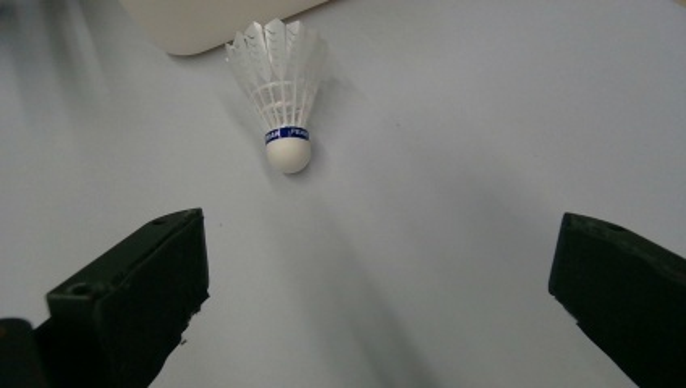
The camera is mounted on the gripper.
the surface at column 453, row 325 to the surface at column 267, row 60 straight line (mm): 170
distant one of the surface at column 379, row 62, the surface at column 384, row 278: surface at column 379, row 62
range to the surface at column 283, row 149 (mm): 197
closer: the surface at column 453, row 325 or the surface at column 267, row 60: surface at column 453, row 325
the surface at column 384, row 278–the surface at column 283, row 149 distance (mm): 89
